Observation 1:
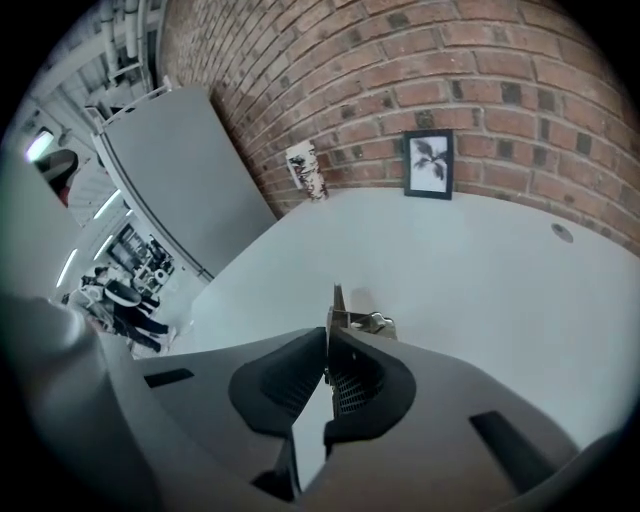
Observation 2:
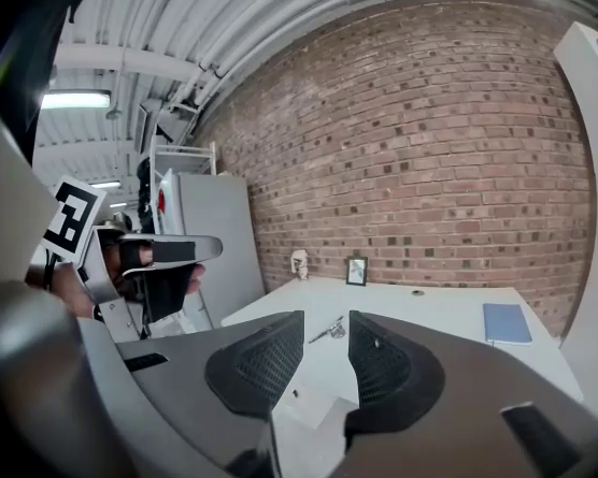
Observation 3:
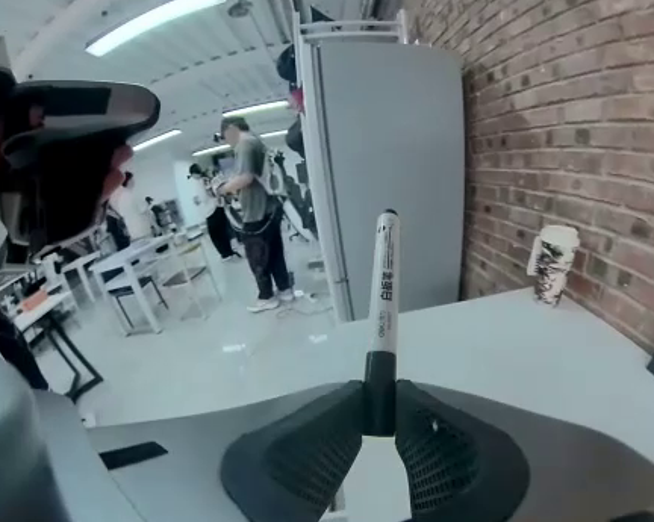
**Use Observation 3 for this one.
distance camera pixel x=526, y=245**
51.6 centimetres

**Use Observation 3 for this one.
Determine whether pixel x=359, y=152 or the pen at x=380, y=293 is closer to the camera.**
the pen at x=380, y=293

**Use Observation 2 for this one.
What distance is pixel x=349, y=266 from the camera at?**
83.5 centimetres

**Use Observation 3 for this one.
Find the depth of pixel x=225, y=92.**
328.9 centimetres

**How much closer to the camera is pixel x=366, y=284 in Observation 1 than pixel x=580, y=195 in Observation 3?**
10.2 centimetres

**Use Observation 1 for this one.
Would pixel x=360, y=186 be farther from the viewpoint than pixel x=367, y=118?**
yep

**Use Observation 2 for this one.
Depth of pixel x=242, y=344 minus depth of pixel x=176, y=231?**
-74.4 centimetres

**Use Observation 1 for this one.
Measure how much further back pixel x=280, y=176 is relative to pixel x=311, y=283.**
41.5 centimetres

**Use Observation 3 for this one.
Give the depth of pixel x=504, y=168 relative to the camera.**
55.8 centimetres

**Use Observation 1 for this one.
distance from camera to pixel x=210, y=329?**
23.9 centimetres

